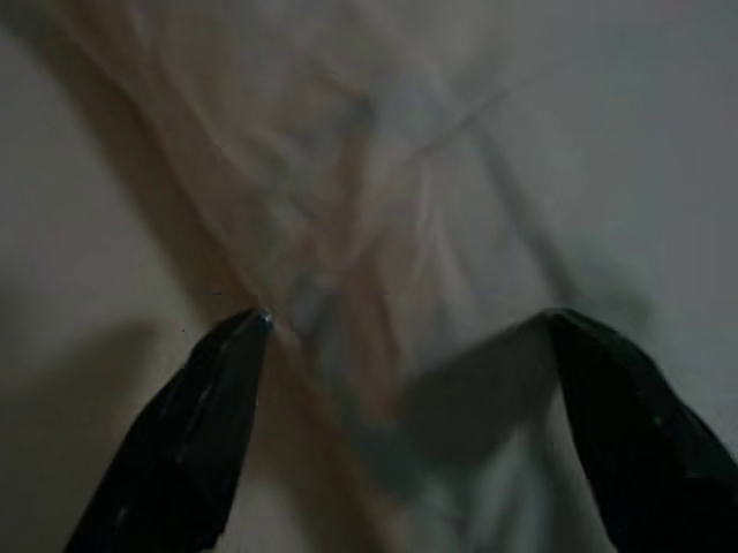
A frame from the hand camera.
Give me the depth of the surface at (x=412, y=197). Tell me briefly.
Answer:
Roughly 11.3 cm from the viewpoint.
Looking at this photo, what's the depth of the surface at (x=562, y=153)? Tell me briefly.
Answer:
Its depth is about 11.3 cm.
What is the depth separation between the surface at (x=506, y=532) and the surface at (x=162, y=51), the farther of the two? Tell me briefly.
Answer:
The surface at (x=162, y=51) sits 4.8 cm further back.
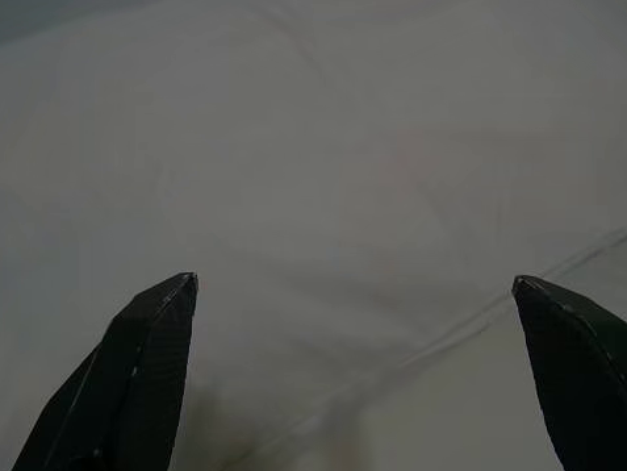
Give me the depth of the surface at (x=329, y=399). Tell me briefly.
Answer:
Roughly 29.6 cm from the viewpoint.
Looking at this photo, what's the depth of the surface at (x=291, y=374)? Tell me briefly.
Answer:
Its depth is about 28.1 cm.
What is the depth separation between the surface at (x=54, y=232) and the surface at (x=421, y=137), the farther of the two? Tell me briefly.
Answer:
The surface at (x=421, y=137) sits 6.7 cm further back.
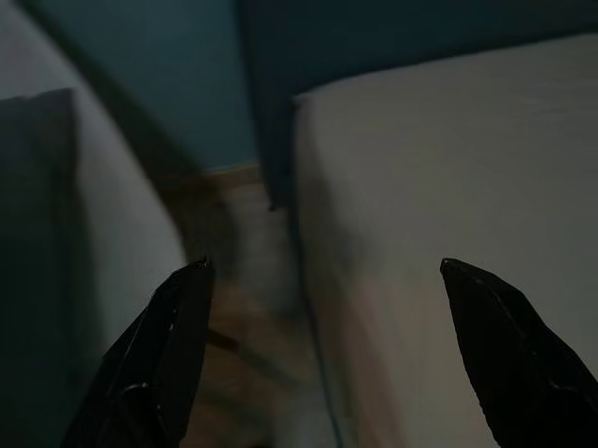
Give me the depth of the surface at (x=277, y=352). Tell me briefly.
Answer:
Roughly 79.9 cm from the viewpoint.
Looking at this photo, what's the depth of the surface at (x=308, y=431)? Tell me briefly.
Answer:
Its depth is about 76.4 cm.
What is the depth separation between the surface at (x=134, y=343) and the surface at (x=31, y=92), the farther of the two? Tell me briefly.
Answer:
The surface at (x=31, y=92) sits 34.7 cm further back.
